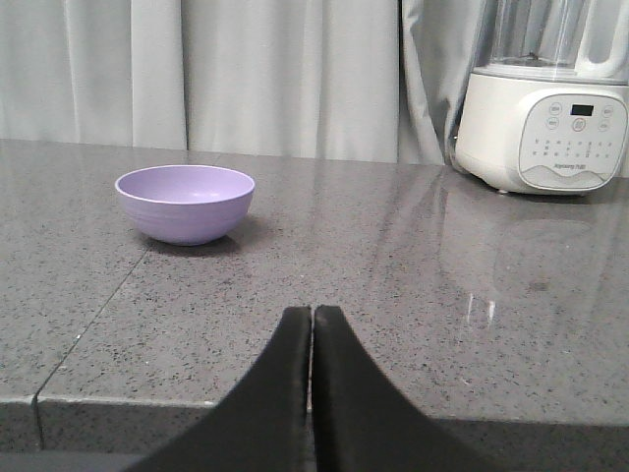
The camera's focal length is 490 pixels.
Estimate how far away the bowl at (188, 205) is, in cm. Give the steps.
True span ≈ 11.5 cm
Endpoints: (122, 205), (249, 205)
Span in pixels = 249 − 122 = 127 px
Distance = focal length × true span / span in pixels = 490 × 11.5 / 127 = 44.4 cm
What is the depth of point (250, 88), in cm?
85.0
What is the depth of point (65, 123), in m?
0.870
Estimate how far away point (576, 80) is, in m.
0.658
